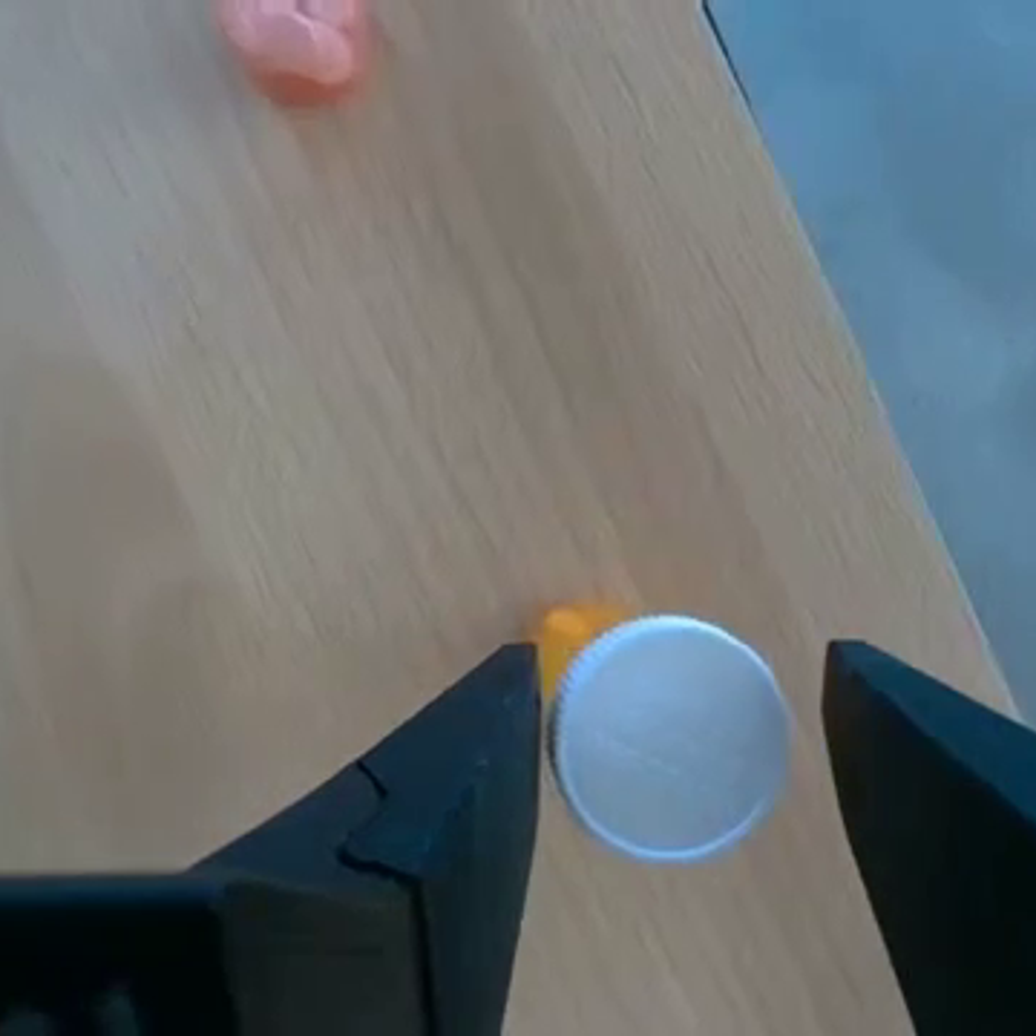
- How far should the jaws open to grab the orange bottle (inches)?
= 1.0
